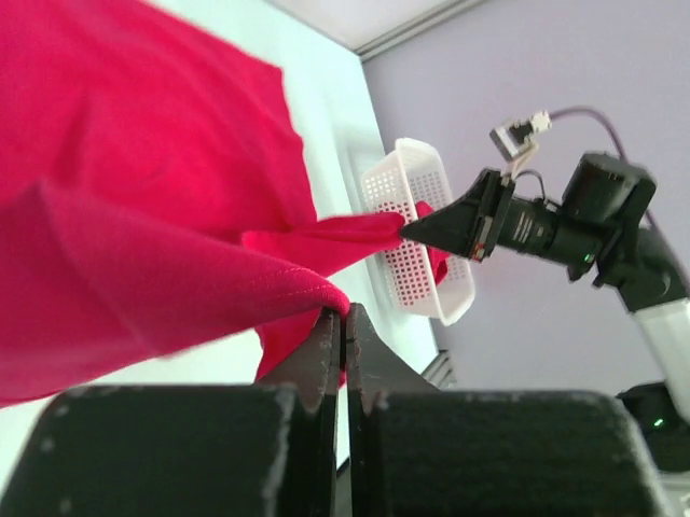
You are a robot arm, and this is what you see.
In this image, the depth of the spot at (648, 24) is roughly 74.2 centimeters.
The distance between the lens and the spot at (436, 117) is 94.7 centimeters.
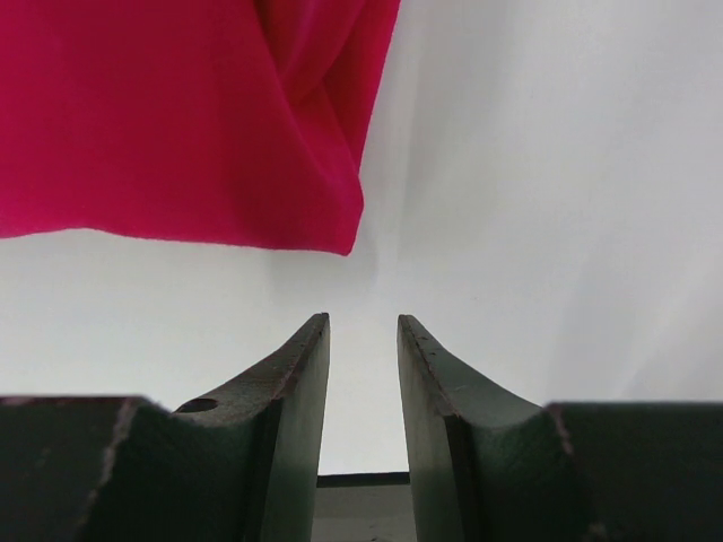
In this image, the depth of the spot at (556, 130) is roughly 15.3 centimeters.
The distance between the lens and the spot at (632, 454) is 3.2 centimeters.
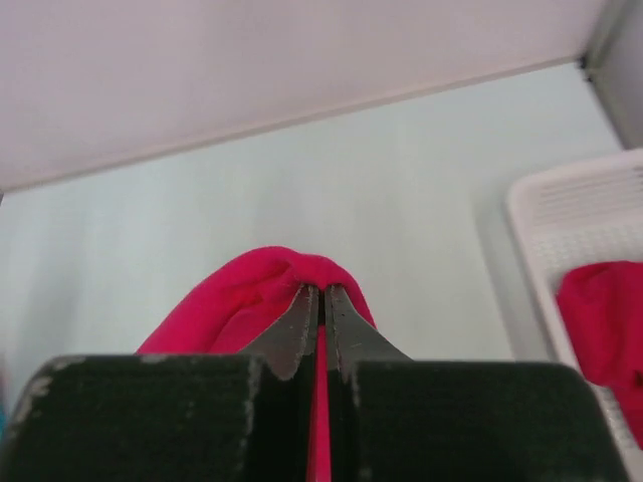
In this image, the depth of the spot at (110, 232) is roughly 68.5 centimeters.
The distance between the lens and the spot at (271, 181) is 65.7 centimeters.
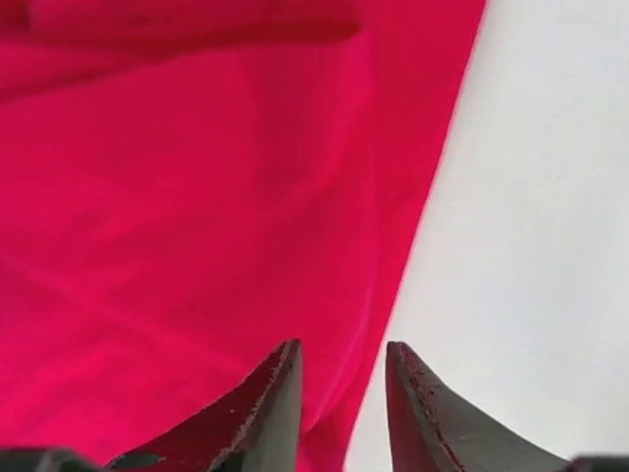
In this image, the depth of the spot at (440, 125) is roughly 21.3 centimeters.
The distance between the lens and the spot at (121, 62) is 19.7 centimeters.
